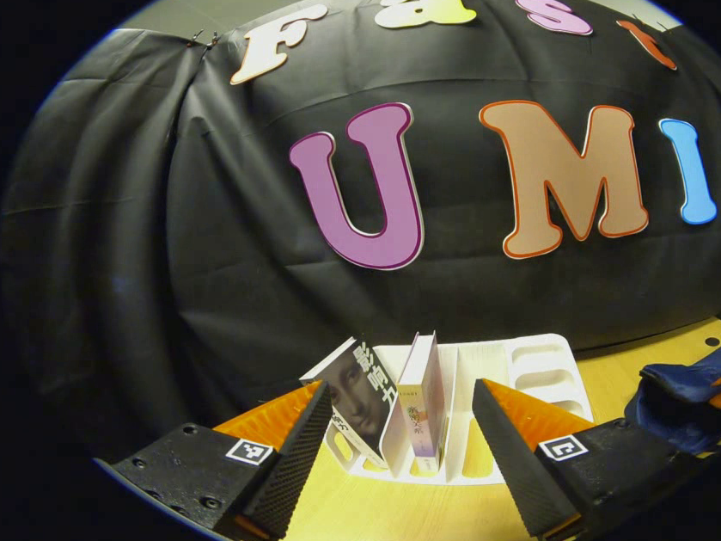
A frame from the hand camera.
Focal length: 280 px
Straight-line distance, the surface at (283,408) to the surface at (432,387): 28.5 centimetres.
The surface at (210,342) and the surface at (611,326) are 95.7 centimetres apart.
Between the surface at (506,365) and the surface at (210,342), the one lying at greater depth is the surface at (210,342).
